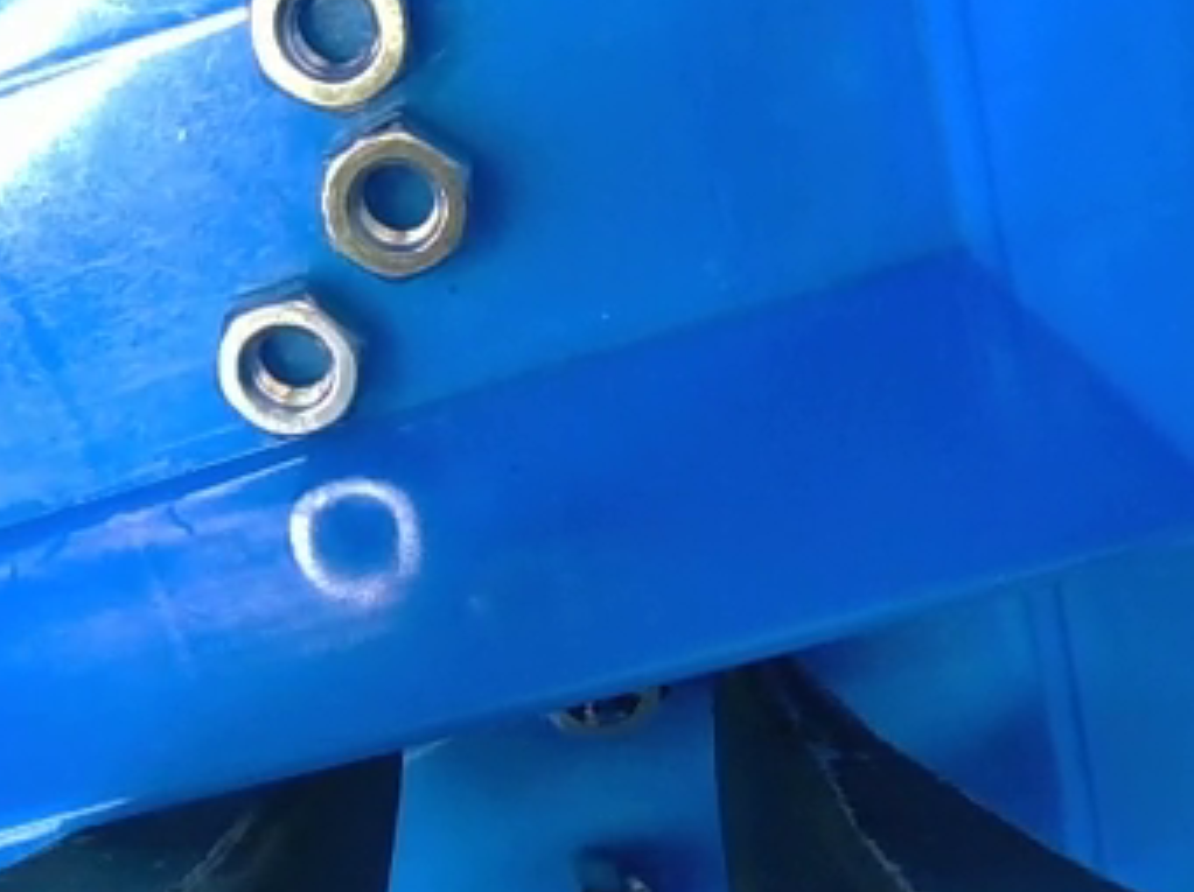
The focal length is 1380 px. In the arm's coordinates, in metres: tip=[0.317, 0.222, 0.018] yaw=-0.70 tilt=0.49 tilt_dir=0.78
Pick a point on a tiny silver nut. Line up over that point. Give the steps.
Tiny silver nut: pixel (372, 243)
Where the gripper would land: (552, 648)
Offset right in the picture ≈ -0.017 m
Offset up in the picture ≈ 0.047 m
Picture right, in the arm's axes = (cos(yaw), sin(yaw)) = (cos(-0.70), sin(-0.70)) = (0.765, -0.644)
Picture up, in the arm's axes = (-sin(yaw), cos(yaw)) = (0.644, 0.765)
Move = offset right × picture right + offset up × picture up = -0.017 × (0.765, -0.644) + 0.047 × (0.644, 0.765) = (0.017, 0.047) m
Goal = tip + move = (0.317, 0.222) + (0.017, 0.047) = (0.334, 0.269) m
Length of the move = √(0.017² + 0.047²) = 0.050 m
Lined up before the move (within 0.02 m)? 0.050 ≥ 0.02, so no
